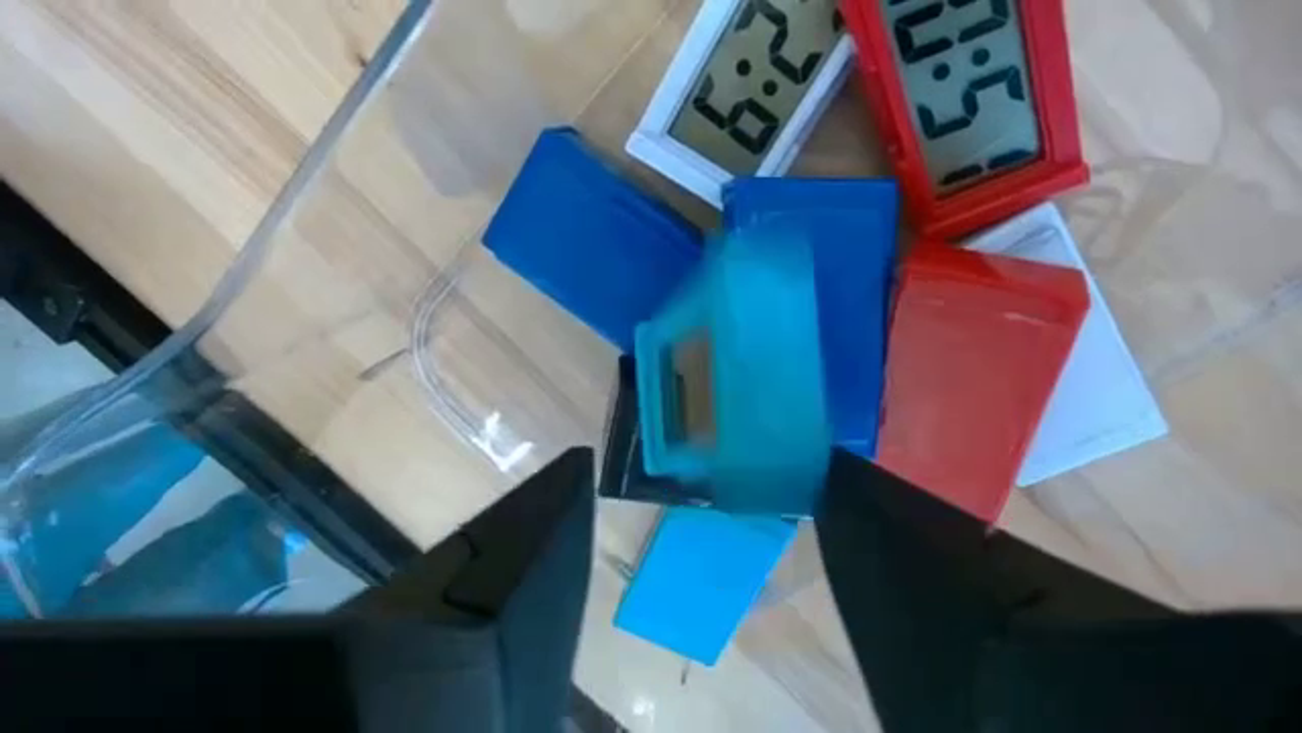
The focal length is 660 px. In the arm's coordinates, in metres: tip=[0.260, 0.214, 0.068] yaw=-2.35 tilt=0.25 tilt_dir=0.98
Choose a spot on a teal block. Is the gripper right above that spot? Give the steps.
Teal block: pixel (743, 377)
Going straight down, the gripper lands at: (712, 475)
Gap right in the picture ≈ 0.004 m
Gap up in the picture ≈ 0.017 m
Picture right, in the arm's axes = (cos(yaw), sin(yaw)) = (cos(-2.35), sin(-2.35)) = (-0.703, -0.711)
Picture up, in the arm's axes = (-sin(yaw), cos(yaw)) = (0.711, -0.703)
Move = gap right × picture right + gap up × picture up = 0.004 × (-0.703, -0.711) + 0.017 × (0.711, -0.703) = (0.009, -0.015) m
Target = tip + move = (0.260, 0.214) + (0.009, -0.015) = (0.269, 0.199) m
Distance to move = √(0.009² + (-0.015)²) = 0.017 m
Lined up (within 0.02 m)? 0.017 < 0.02, so yes
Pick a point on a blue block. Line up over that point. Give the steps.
Blue block: pixel (580, 231)
Going straight down, the gripper lands at: (712, 475)
Gap right in the picture ≈ -0.043 m
Gap up in the picture ≈ 0.026 m
Picture right, in the arm's axes = (cos(yaw), sin(yaw)) = (cos(-2.35), sin(-2.35)) = (-0.703, -0.711)
Picture up, in the arm's axes = (-sin(yaw), cos(yaw)) = (0.711, -0.703)
Move = gap right × picture right + gap up × picture up = -0.043 × (-0.703, -0.711) + 0.026 × (0.711, -0.703) = (0.049, 0.012) m
Target = tip + move = (0.260, 0.214) + (0.049, 0.012) = (0.309, 0.226) m
Distance to move = √(0.049² + 0.012²) = 0.050 m
Lined up to begin with (within 0.02 m)? 0.050 ≥ 0.02, so no
